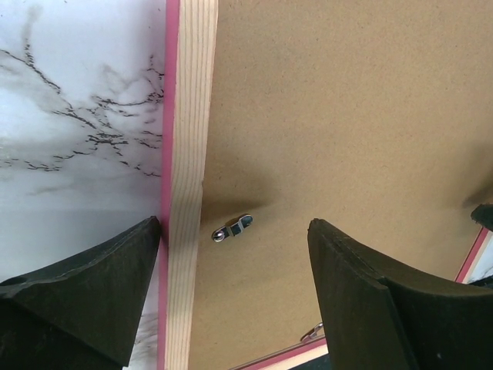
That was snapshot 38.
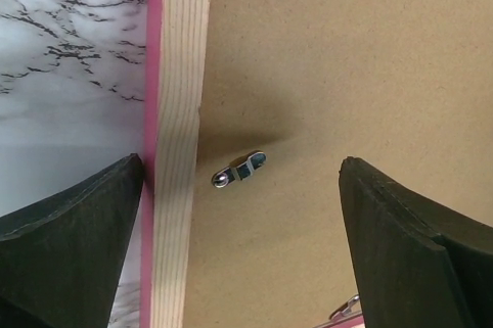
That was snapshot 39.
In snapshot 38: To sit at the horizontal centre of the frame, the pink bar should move right.
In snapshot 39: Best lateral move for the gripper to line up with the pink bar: left.
